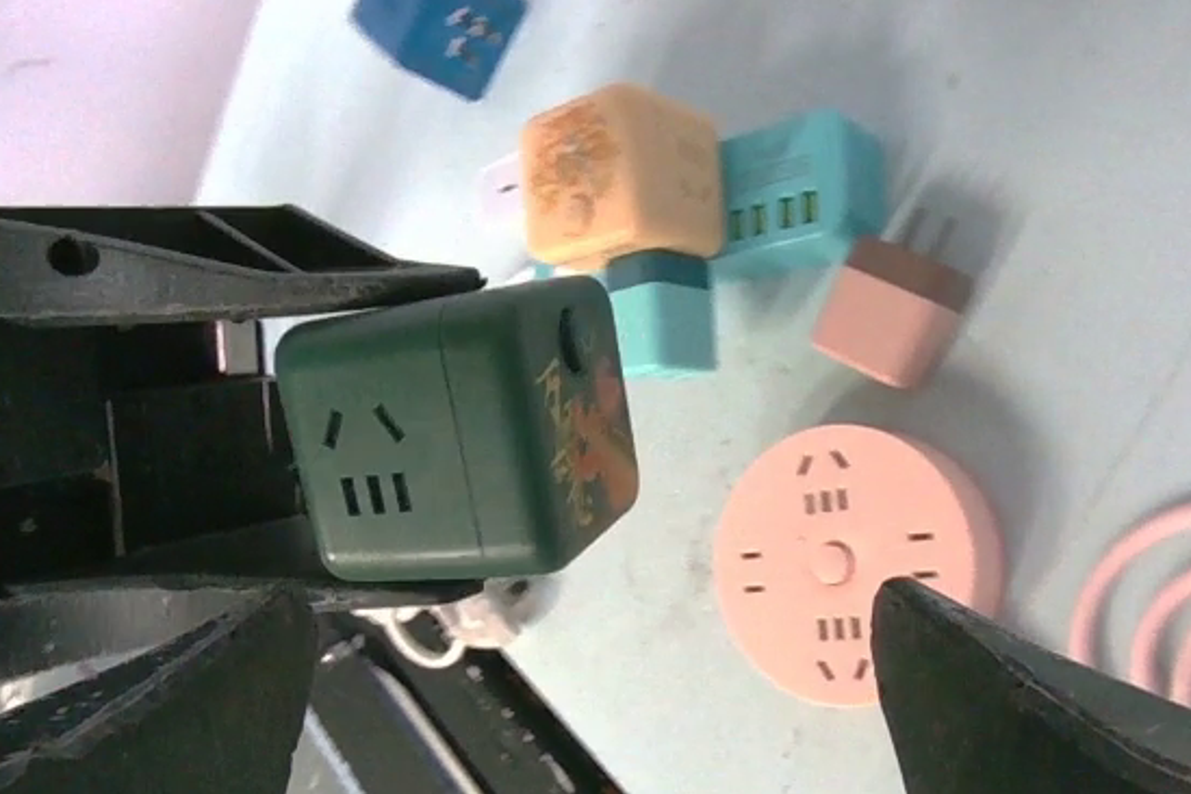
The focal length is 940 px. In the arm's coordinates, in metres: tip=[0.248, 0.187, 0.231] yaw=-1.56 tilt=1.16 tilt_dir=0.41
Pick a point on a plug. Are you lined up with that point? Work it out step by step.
Plug: at (897, 298)
Spot straight below the gripper: (1042, 590)
Offset right in the image: about -0.032 m
Offset up in the image: about 0.101 m
Image right, in the arm's axes = (cos(yaw), sin(yaw)) = (cos(-1.56), sin(-1.56)) = (0.011, -1.000)
Image up, in the arm's axes = (-sin(yaw), cos(yaw)) = (1.000, 0.011)
Move = offset right * image right + offset up * image up = -0.032 * (0.011, -1.000) + 0.101 * (1.000, 0.011) = (0.101, 0.033) m
New position = tip + move = (0.248, 0.187) + (0.101, 0.033) = (0.349, 0.220) m
Distance to move = sqrt(0.101^2 + 0.033^2) = 0.106 m
Lined up (within 0.02 m)? 0.106 >= 0.02, so no
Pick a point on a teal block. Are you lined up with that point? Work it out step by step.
Teal block: at (801, 168)
Spot straight below the gripper: (1042, 590)
Offset right in the image: about -0.063 m
Offset up in the image: about 0.157 m
Image right, in the arm's axes = (cos(yaw), sin(yaw)) = (cos(-1.56), sin(-1.56)) = (0.011, -1.000)
Image up, in the arm's axes = (-sin(yaw), cos(yaw)) = (1.000, 0.011)
Move = offset right * image right + offset up * image up = -0.063 * (0.011, -1.000) + 0.157 * (1.000, 0.011) = (0.156, 0.065) m
New position = tip + move = (0.248, 0.187) + (0.156, 0.065) = (0.404, 0.252) m
Distance to move = sqrt(0.156^2 + 0.065^2) = 0.169 m
Lined up (within 0.02 m)? 0.169 >= 0.02, so no
